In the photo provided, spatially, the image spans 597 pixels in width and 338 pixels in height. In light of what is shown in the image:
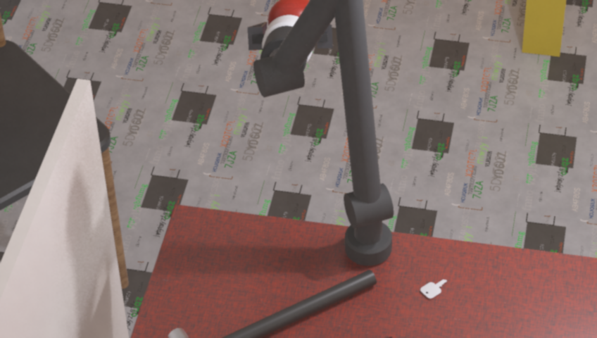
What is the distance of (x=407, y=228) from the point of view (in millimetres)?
3957

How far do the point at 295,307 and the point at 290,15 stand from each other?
0.45 metres

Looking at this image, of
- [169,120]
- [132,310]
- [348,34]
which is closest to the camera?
[348,34]

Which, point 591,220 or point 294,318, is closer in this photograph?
point 294,318

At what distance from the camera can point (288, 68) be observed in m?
2.48

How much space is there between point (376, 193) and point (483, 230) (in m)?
1.40

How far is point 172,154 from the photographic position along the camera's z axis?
4.14 metres

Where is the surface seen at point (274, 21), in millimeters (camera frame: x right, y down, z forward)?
(-36, -227, 2672)

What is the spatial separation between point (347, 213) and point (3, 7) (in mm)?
2149

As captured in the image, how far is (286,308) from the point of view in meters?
2.58

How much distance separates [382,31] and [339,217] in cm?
65.5

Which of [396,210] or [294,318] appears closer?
[294,318]

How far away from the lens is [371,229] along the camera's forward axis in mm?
2619

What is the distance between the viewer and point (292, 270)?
2658 mm

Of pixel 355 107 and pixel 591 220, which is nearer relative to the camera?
pixel 355 107

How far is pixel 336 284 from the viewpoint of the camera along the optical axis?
8.547 ft

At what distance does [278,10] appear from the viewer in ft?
9.02

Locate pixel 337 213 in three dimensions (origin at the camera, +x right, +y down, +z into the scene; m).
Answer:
(0.090, 0.101, 3.996)

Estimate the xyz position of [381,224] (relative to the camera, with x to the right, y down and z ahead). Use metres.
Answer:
(0.125, 0.084, 2.628)

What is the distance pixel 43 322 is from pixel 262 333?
319 millimetres

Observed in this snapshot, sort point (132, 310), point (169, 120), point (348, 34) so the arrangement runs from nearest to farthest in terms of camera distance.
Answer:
point (348, 34), point (132, 310), point (169, 120)

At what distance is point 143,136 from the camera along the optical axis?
4.19 metres

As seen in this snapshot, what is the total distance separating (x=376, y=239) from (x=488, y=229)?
4.418ft
